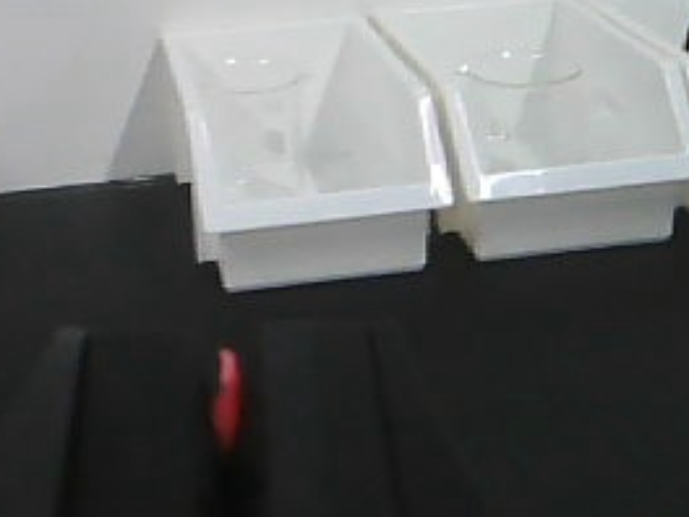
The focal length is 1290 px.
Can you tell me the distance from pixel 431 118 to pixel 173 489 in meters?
0.706

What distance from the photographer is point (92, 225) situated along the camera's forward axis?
891 mm

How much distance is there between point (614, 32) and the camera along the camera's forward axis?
2.912ft

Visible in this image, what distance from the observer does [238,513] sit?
0.311ft

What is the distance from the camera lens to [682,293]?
0.788m

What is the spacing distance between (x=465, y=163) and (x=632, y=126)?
0.415 feet

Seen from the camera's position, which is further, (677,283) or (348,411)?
(677,283)

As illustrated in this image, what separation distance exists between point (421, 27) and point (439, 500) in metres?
0.889

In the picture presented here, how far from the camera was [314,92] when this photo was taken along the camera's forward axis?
3.081 ft

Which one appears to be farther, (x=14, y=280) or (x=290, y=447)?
(x=14, y=280)

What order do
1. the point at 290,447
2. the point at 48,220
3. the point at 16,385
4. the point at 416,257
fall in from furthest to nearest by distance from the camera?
the point at 48,220, the point at 416,257, the point at 16,385, the point at 290,447

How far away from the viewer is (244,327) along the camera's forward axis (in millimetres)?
757

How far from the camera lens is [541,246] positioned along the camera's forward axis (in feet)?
2.739

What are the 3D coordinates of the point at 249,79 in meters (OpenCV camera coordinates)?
(-0.068, -0.128, 0.920)

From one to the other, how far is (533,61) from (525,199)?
0.689ft

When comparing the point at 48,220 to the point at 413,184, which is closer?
the point at 413,184

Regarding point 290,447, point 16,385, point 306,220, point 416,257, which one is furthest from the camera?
point 416,257

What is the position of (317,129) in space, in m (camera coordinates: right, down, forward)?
(-0.019, -0.094, 0.945)

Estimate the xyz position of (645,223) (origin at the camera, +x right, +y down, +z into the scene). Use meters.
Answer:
(0.190, -0.024, 0.842)

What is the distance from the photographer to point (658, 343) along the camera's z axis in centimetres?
74.0

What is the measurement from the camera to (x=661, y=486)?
628 millimetres

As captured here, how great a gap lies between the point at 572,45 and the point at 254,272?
31.3cm

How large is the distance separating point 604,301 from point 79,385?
69.9 cm
